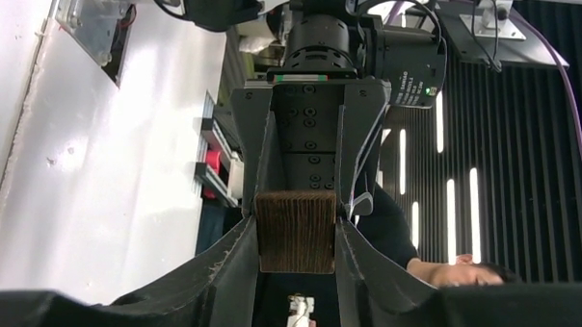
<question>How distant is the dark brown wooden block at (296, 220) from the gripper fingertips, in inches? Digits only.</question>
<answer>0.3</answer>
